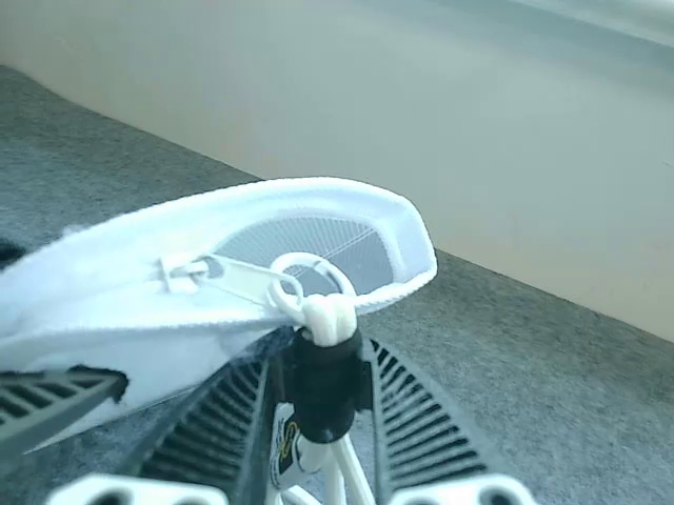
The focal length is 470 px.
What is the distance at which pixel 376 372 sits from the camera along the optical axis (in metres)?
0.112

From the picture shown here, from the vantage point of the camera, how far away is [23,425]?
4.09 inches

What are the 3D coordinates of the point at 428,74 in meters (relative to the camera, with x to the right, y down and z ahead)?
(0.074, -0.166, 0.442)

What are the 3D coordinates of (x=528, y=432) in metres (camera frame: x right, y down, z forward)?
(0.126, 0.127, 0.335)

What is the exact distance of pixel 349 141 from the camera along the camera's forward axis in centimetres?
50.8

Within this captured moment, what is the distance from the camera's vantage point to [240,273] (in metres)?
0.126

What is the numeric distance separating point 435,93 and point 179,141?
330 mm

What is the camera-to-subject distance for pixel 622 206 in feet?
1.407

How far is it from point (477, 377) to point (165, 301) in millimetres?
302

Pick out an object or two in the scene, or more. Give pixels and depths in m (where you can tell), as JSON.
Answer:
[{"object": "white ring", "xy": [310, 276]}, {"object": "black bead", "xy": [320, 369], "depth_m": 0.117}]

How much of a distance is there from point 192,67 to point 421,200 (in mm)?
301

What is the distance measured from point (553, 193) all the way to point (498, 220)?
5.8 cm

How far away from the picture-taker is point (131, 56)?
569 mm

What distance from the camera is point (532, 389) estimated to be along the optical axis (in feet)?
1.225

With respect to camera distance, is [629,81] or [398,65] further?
[398,65]

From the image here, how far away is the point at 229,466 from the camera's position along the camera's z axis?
0.275 feet

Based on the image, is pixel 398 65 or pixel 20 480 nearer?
pixel 20 480

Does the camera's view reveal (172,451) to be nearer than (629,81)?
Yes
